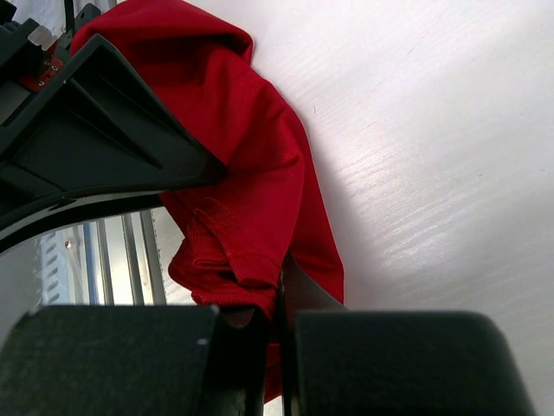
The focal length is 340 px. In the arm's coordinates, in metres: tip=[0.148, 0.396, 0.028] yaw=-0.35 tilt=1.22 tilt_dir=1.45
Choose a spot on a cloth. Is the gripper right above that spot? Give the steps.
Cloth: pixel (241, 224)
Going straight down, the gripper lands at: (271, 248)
Offset right in the picture ≈ -0.004 m
Offset up in the picture ≈ 0.007 m
Picture right, in the arm's axes = (cos(yaw), sin(yaw)) = (cos(-0.35), sin(-0.35)) = (0.939, -0.343)
Picture up, in the arm's axes = (-sin(yaw), cos(yaw)) = (0.343, 0.939)
Move = offset right × picture right + offset up × picture up = -0.004 × (0.939, -0.343) + 0.007 × (0.343, 0.939) = (-0.001, 0.008) m
Goal = tip + move = (0.148, 0.396) + (-0.001, 0.008) = (0.147, 0.404) m
Length of the move = √((-0.001)² + 0.008²) = 0.008 m
Lined up (within 0.02 m)? 0.008 < 0.02, so yes
